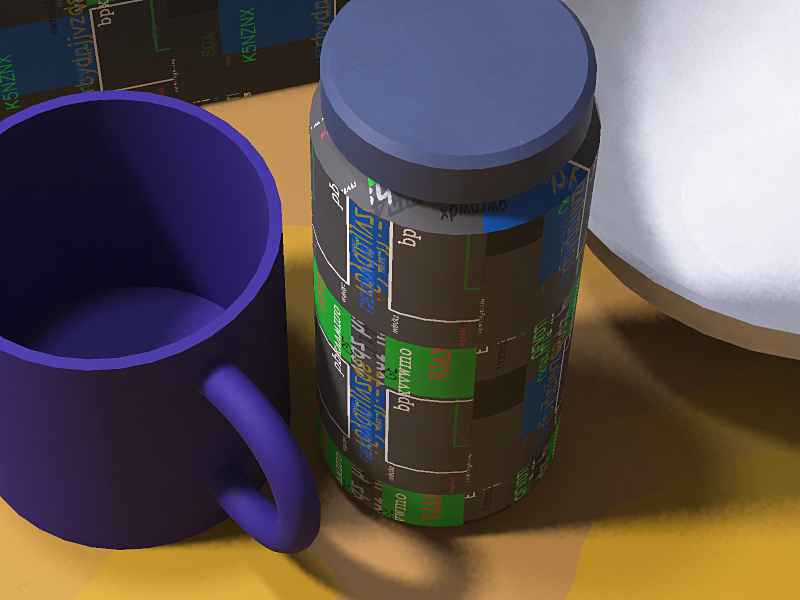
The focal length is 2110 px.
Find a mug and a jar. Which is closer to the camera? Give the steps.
Mug: at (133, 275), depth ≈ 57.3 cm
Jar: at (448, 246), depth ≈ 43.9 cm
Comparison: 43.9 < 57.3
Answer: jar
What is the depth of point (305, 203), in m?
0.60
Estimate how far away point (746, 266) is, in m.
0.58
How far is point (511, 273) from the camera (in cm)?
45.1
